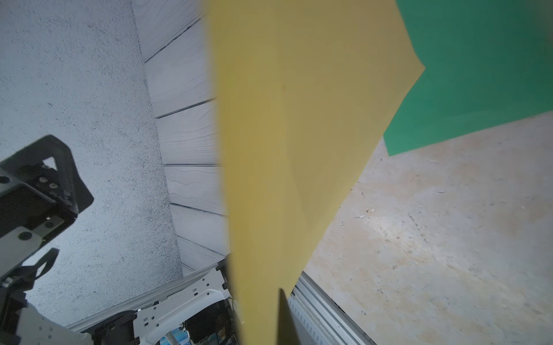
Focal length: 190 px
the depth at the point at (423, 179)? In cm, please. 22.7 cm, roughly.
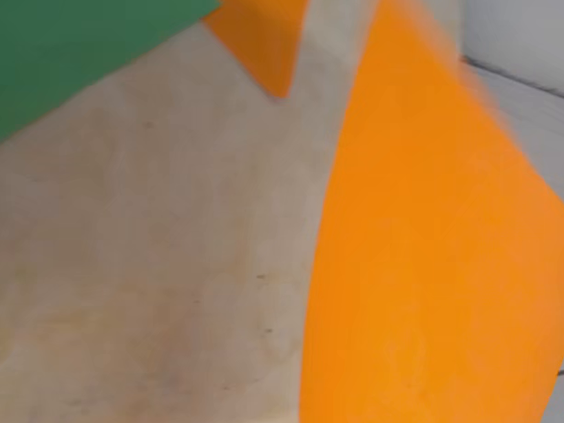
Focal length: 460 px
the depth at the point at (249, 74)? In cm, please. 33.4 cm, roughly.
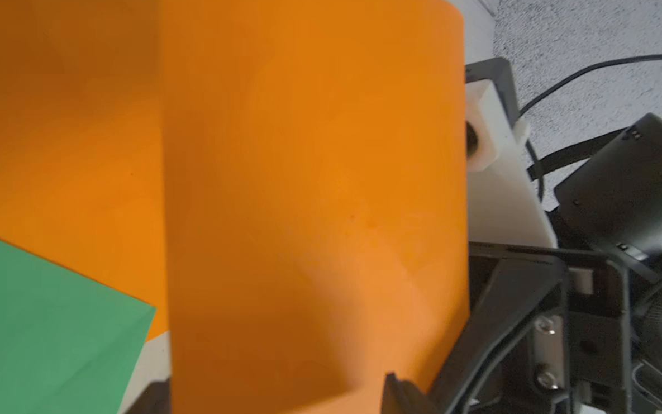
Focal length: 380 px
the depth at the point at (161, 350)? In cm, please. 23.2 cm, roughly.
